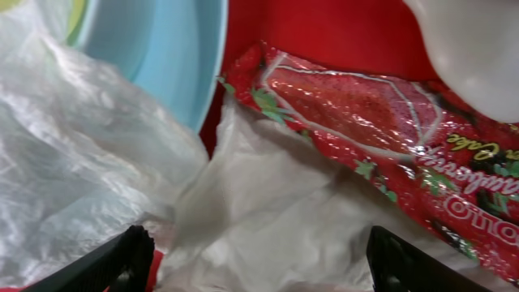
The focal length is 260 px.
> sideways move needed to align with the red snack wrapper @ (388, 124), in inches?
1.8in to the right
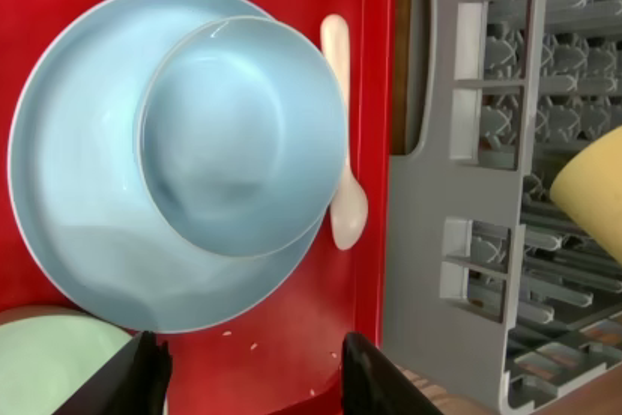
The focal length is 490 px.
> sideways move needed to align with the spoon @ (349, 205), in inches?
2.6in to the right
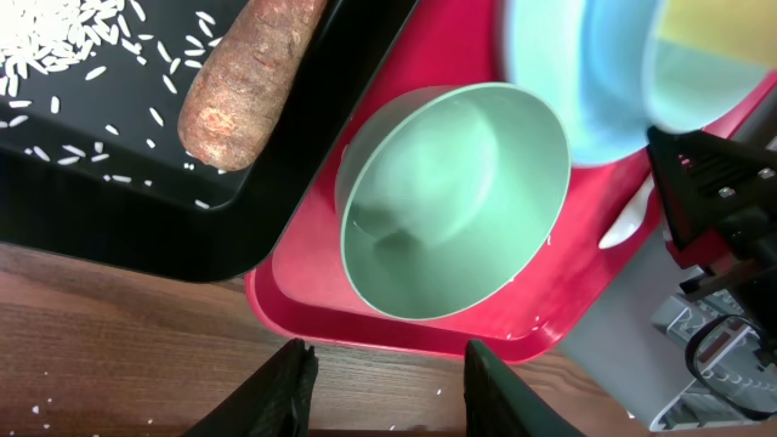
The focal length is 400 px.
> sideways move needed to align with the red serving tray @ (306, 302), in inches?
1.8in to the left
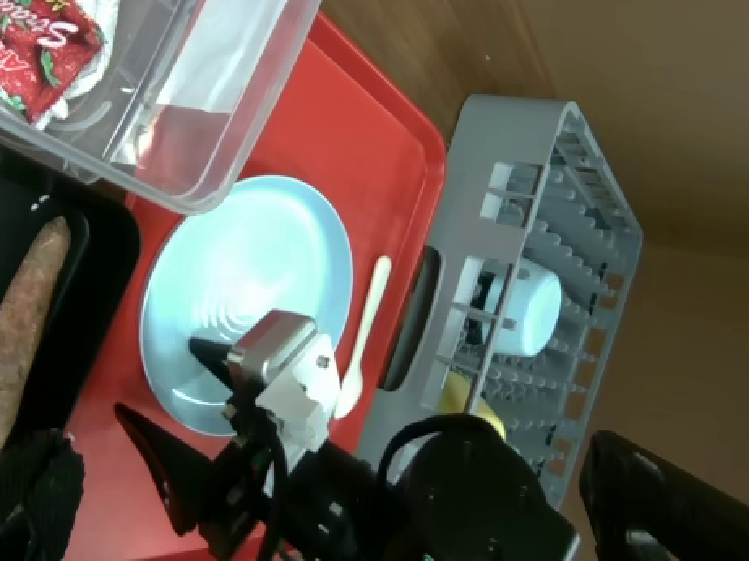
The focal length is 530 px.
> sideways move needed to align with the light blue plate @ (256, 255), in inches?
2.1in to the left
